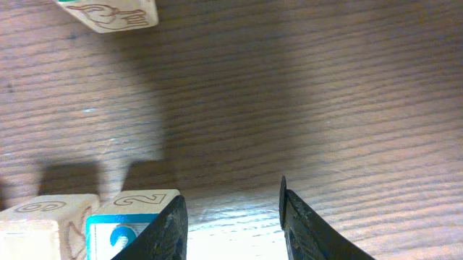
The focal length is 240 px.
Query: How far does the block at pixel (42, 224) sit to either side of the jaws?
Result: 68 mm left
